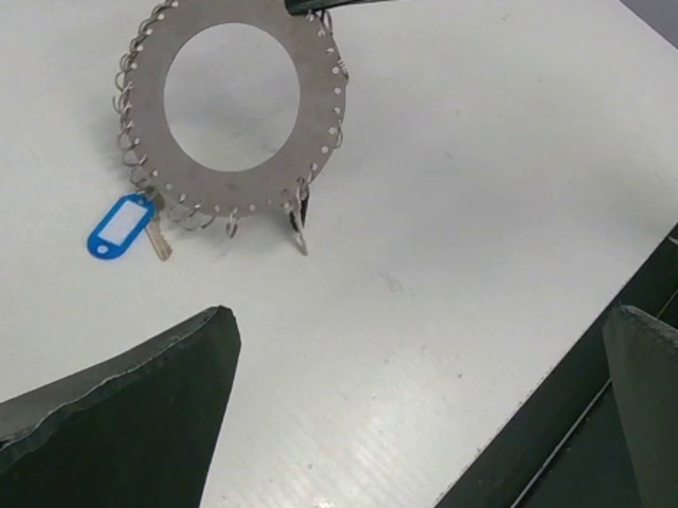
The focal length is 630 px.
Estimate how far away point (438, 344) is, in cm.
40.5
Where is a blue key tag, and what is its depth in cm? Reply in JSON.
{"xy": [115, 233], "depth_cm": 37.2}
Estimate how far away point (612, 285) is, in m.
0.487
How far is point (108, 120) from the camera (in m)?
0.413
